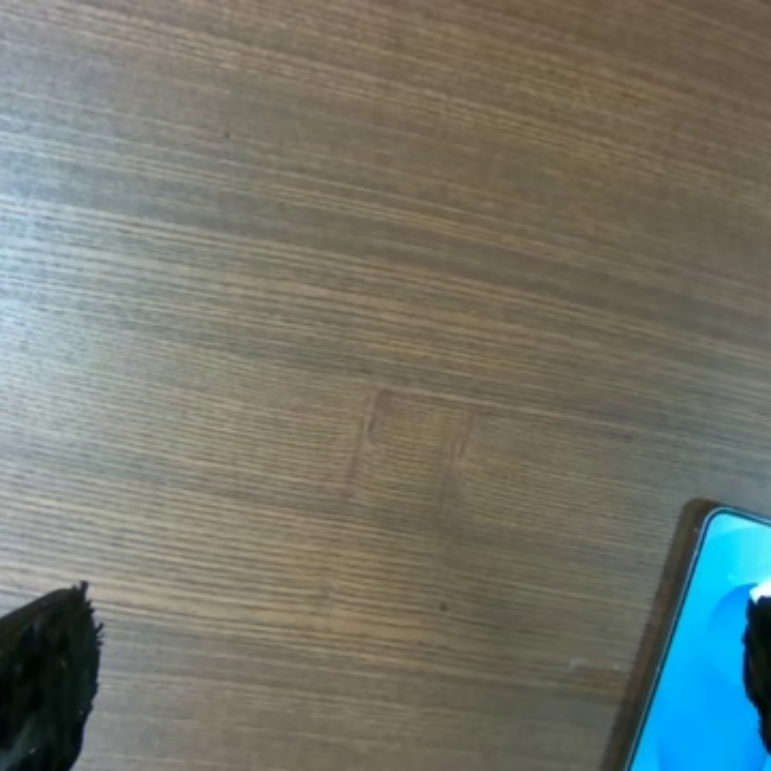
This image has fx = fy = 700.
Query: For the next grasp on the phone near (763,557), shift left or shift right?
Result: Right, no doubt.
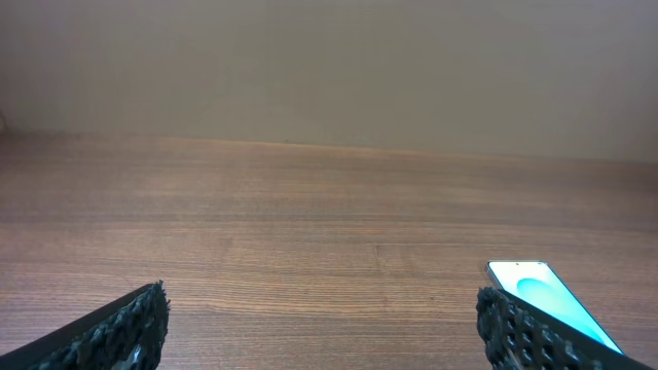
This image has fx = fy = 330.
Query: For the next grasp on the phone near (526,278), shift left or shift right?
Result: Right, no doubt.
